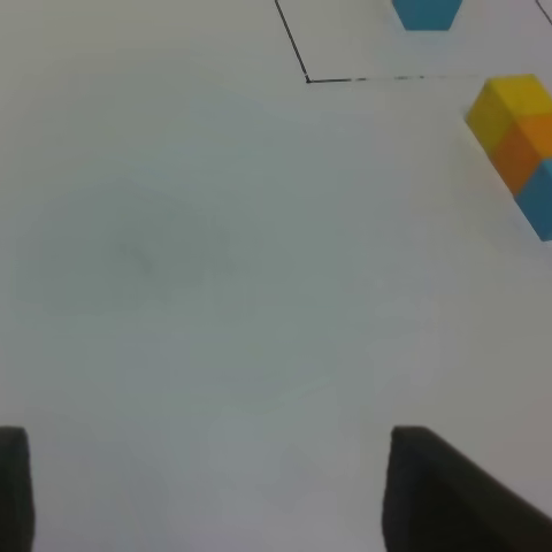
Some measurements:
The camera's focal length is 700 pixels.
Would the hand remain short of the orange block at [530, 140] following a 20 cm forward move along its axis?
yep

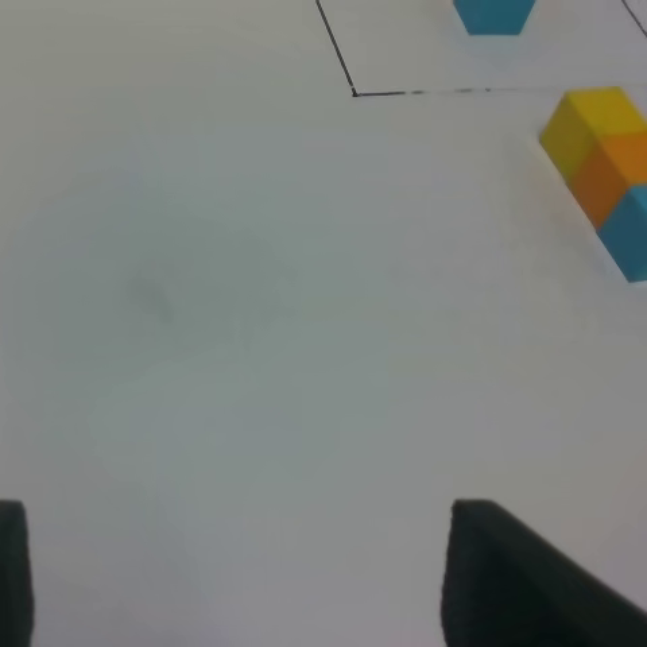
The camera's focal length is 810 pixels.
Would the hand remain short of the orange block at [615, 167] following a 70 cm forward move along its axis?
nope

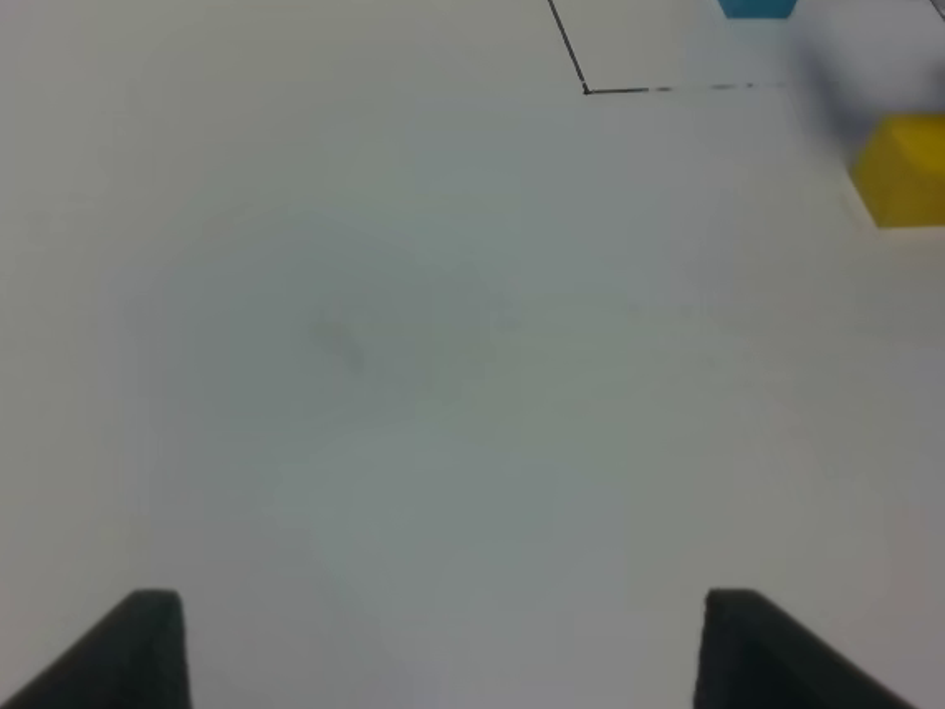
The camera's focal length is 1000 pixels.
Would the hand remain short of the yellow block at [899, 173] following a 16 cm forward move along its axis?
yep

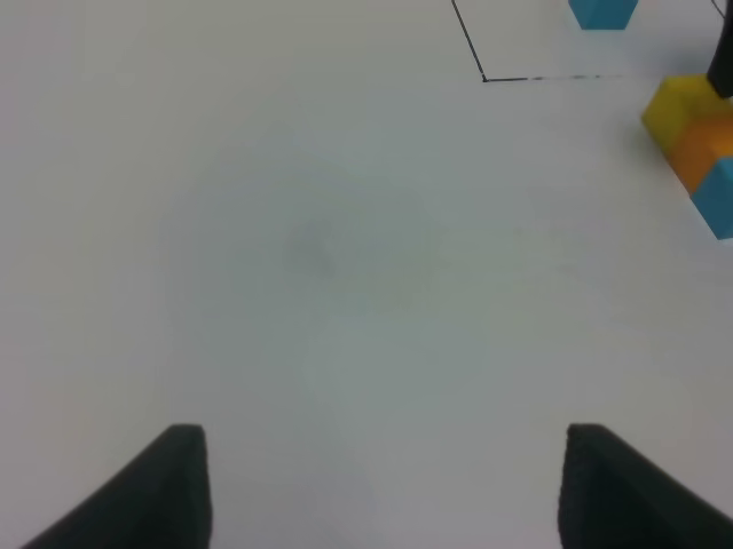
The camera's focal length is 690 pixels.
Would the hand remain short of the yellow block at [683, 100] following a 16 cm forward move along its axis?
yep

